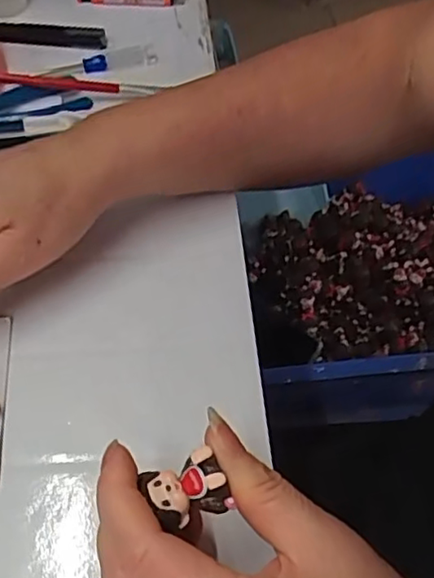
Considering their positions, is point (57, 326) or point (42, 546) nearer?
point (42, 546)

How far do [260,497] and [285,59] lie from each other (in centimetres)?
24.8

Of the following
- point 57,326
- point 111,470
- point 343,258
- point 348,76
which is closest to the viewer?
point 111,470

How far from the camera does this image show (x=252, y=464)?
211mm

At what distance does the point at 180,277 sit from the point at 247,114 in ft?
0.300

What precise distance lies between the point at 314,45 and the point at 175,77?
0.165m

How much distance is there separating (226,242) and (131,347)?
3.45 inches

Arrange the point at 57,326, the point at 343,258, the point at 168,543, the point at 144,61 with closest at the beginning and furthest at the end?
the point at 168,543 → the point at 57,326 → the point at 144,61 → the point at 343,258

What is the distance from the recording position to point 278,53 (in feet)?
1.197

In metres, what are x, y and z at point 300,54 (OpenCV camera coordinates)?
(0.043, -0.119, 0.366)

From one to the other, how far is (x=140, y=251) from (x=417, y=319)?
1.657ft

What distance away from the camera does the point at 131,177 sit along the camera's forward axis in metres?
0.338

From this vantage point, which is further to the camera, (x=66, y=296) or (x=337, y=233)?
(x=337, y=233)

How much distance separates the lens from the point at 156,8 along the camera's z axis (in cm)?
55.2

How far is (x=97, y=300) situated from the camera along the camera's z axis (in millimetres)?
345

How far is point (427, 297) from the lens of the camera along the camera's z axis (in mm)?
785

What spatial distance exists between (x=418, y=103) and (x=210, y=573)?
0.986ft

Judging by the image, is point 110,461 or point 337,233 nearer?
point 110,461

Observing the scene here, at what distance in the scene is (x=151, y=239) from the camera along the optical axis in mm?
372

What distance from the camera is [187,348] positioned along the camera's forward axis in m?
0.324

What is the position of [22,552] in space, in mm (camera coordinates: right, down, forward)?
(-86, 115, 244)

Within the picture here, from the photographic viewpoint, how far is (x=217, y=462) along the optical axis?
208 millimetres

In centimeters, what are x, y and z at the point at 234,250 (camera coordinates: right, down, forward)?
(0.9, -1.9, 36.5)
